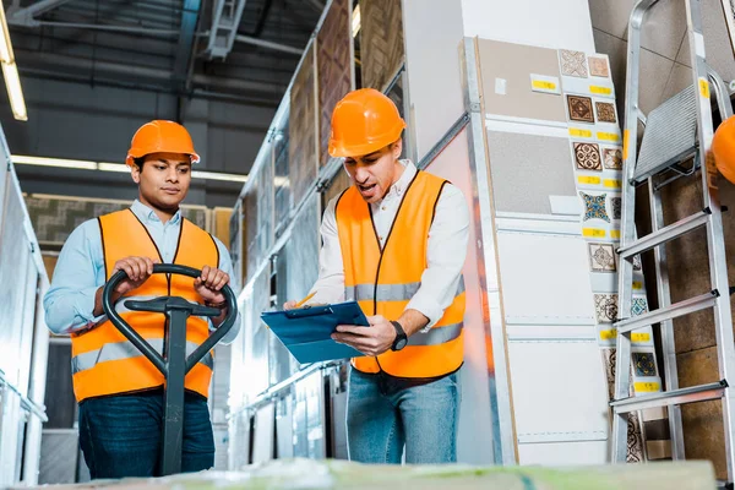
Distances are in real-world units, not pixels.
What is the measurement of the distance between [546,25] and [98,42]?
11157mm

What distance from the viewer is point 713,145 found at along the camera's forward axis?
275 centimetres

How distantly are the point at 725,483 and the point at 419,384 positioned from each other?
1.22 m

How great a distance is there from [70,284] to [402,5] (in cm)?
292

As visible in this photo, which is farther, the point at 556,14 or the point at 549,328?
the point at 556,14

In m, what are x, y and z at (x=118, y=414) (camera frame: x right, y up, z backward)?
(-0.74, -0.50, -2.16)

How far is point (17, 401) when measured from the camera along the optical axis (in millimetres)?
6934

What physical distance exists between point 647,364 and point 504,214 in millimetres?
929

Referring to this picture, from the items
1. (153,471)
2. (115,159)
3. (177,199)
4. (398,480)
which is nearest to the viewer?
(398,480)

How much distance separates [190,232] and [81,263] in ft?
1.27

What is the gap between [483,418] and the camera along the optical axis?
3139mm

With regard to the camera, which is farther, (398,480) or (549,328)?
(549,328)

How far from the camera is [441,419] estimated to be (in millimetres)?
2301

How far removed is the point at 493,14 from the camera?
374 centimetres

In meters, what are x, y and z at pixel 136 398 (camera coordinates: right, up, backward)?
(-0.70, -0.46, -2.19)

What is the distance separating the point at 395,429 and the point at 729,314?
1.27 meters

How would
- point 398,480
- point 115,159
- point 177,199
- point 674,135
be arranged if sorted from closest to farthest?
1. point 398,480
2. point 177,199
3. point 674,135
4. point 115,159

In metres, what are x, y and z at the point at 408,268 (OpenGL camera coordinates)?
(0.14, -0.08, -2.49)

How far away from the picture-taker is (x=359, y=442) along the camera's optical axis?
7.96ft

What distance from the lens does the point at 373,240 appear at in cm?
256

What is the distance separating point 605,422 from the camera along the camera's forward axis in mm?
3197

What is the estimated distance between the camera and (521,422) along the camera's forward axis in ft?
10.1

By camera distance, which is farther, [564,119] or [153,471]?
[564,119]
